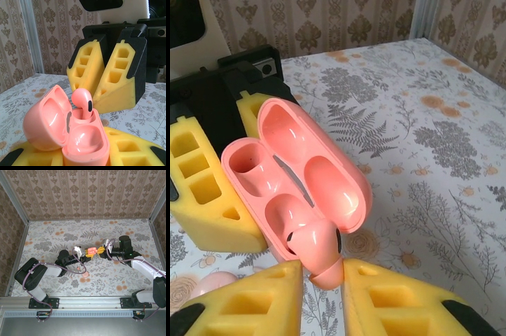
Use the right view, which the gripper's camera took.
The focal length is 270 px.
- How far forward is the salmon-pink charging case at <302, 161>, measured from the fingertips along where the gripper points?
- Around 0.024 m
